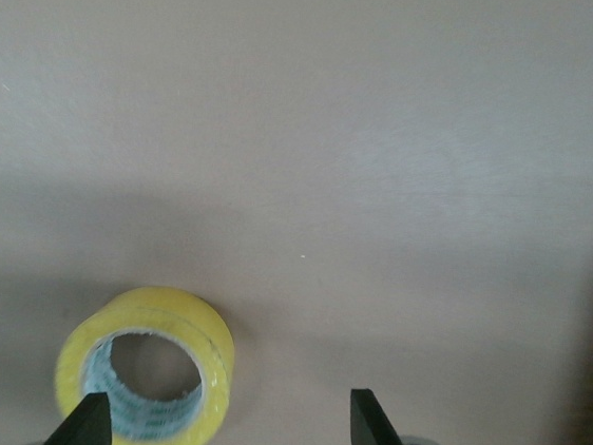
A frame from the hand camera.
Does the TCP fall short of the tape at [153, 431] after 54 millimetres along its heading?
yes
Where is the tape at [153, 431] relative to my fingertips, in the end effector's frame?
left 59 millimetres, down 76 millimetres, forward 103 millimetres
